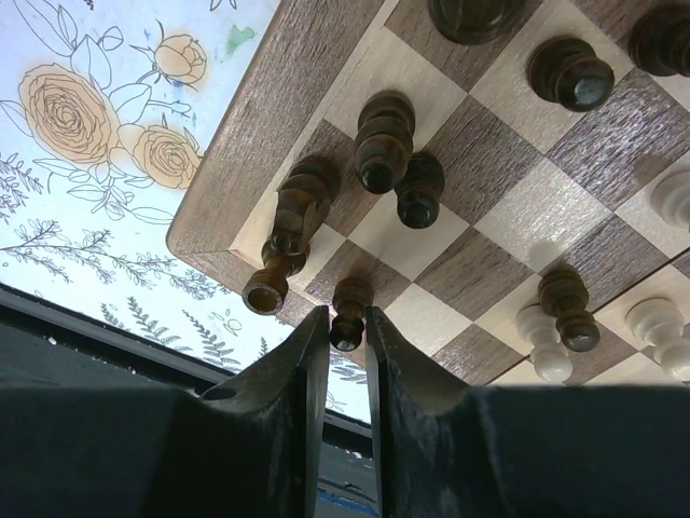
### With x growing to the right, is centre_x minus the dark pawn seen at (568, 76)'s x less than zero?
Yes.

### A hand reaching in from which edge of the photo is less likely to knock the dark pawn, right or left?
Left.

